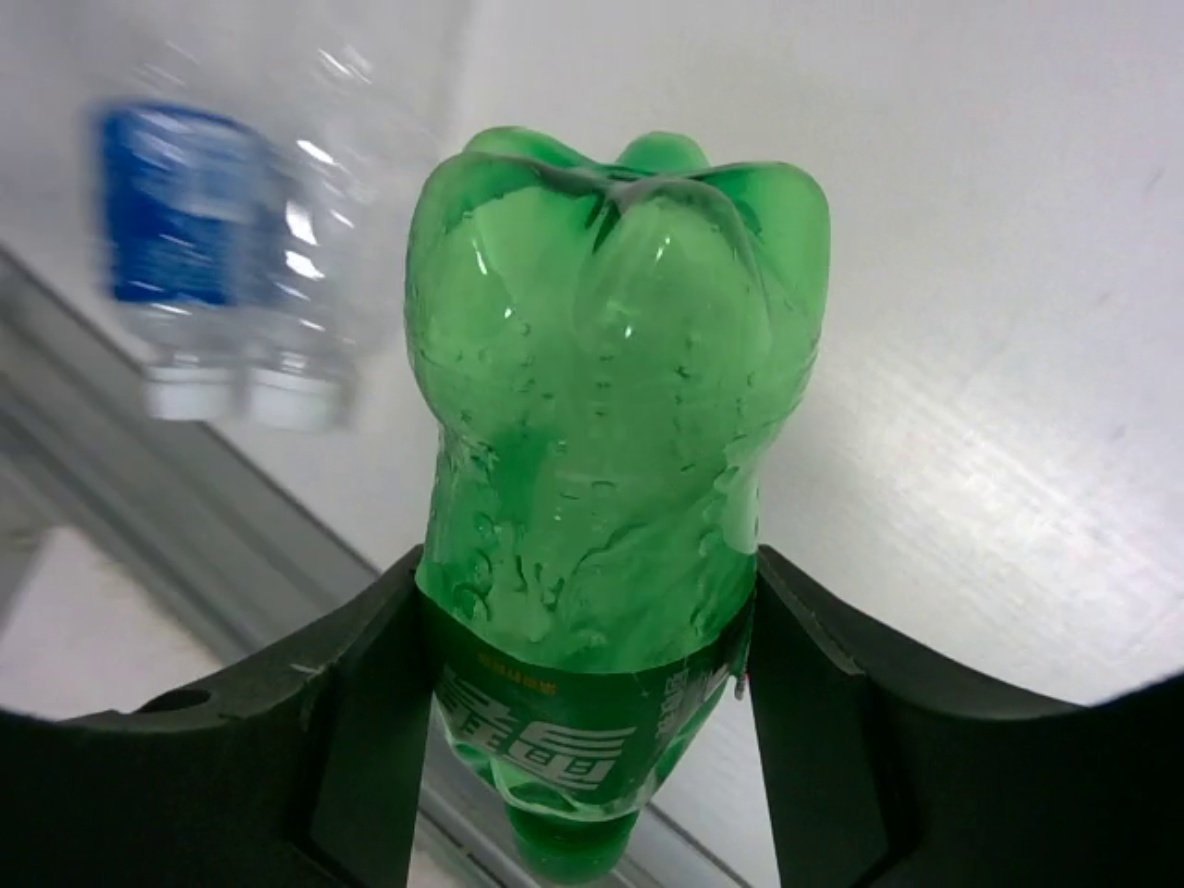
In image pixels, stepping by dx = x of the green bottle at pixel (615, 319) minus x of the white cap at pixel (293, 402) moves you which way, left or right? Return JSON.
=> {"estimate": "right"}
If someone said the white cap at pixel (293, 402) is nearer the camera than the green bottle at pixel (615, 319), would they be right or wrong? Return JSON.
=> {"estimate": "wrong"}
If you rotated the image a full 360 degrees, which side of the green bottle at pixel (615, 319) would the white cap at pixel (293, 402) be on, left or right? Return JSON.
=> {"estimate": "left"}
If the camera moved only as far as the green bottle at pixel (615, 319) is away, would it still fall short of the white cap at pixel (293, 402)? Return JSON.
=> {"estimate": "yes"}
